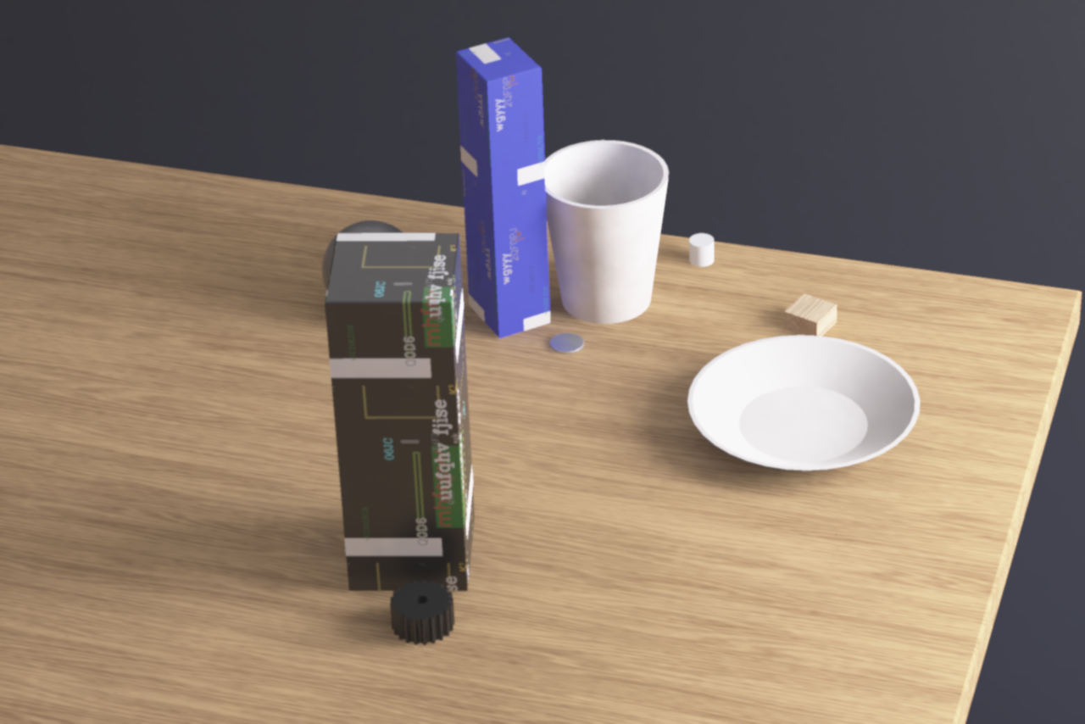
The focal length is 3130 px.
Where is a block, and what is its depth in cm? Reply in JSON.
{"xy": [810, 316], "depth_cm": 208.1}
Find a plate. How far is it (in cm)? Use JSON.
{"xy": [804, 403], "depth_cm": 201.8}
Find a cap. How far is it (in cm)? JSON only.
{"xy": [701, 250], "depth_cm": 215.3}
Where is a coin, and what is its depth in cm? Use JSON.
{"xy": [566, 343], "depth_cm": 208.6}
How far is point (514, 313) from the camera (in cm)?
209.0
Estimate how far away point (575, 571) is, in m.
1.89
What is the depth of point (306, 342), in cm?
210.0
